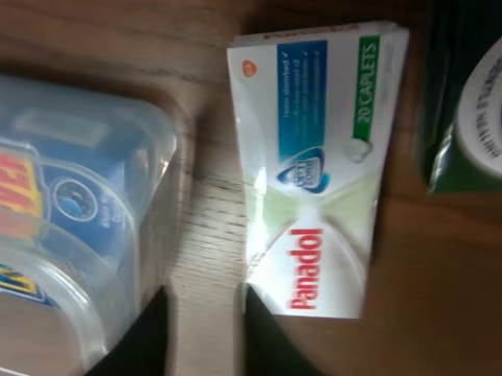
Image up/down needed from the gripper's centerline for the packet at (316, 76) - Up
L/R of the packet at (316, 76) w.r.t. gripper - Right
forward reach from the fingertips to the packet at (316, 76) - 0.04 meters
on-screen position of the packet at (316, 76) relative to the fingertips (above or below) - Above
